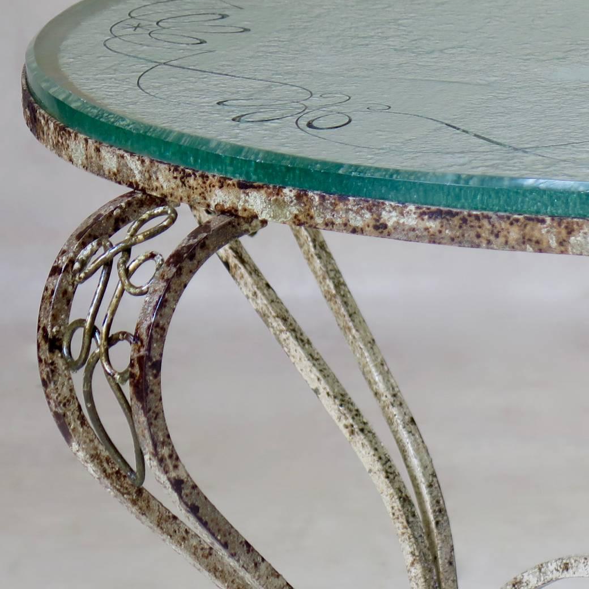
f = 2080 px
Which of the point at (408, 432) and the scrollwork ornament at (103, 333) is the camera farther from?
The point at (408, 432)
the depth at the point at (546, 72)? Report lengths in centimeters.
Around 112.2 centimetres
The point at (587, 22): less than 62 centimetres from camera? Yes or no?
No
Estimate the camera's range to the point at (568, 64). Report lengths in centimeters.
Around 113.7 centimetres
